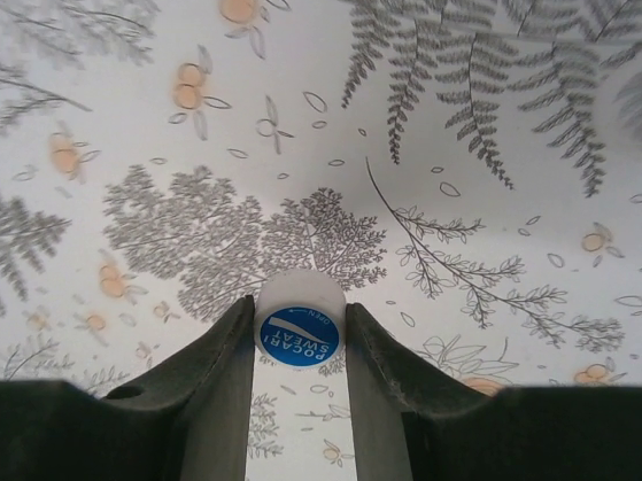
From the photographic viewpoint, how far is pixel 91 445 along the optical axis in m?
0.041

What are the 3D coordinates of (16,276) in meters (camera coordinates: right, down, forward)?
(-0.145, 0.017, 0.209)

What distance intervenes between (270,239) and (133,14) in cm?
9.6

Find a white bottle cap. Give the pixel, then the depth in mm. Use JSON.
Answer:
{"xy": [300, 322], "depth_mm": 137}

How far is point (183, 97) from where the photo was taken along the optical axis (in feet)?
0.553

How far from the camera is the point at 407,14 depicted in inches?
5.94

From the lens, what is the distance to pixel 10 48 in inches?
6.60

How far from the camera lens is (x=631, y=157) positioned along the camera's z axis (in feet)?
0.529

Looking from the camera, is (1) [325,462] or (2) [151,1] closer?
(2) [151,1]

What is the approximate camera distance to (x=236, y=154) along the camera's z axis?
175 mm

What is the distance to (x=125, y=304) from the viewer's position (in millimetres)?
209

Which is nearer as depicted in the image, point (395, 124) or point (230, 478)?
point (230, 478)

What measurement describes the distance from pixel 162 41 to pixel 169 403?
5.56 inches

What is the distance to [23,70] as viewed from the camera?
0.170 m

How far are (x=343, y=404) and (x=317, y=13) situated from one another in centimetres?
17.0

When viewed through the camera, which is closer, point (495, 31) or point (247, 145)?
point (495, 31)

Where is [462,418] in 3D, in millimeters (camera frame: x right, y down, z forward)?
(14, 17, 44)

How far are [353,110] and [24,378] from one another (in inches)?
8.73
